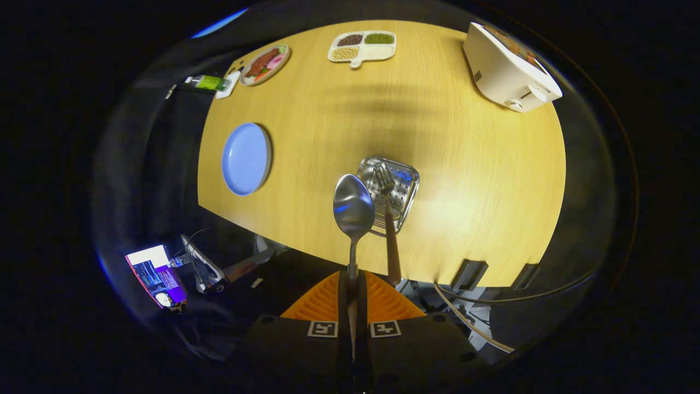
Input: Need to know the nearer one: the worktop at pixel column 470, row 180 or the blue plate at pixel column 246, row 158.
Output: worktop
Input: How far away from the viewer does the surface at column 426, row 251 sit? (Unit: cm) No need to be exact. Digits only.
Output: 29
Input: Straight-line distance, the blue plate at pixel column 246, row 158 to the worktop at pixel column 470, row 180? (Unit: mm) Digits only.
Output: 496
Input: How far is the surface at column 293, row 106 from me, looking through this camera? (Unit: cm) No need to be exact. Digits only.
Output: 33
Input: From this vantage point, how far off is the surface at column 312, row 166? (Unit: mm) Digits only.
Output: 341
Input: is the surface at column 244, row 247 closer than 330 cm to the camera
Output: yes
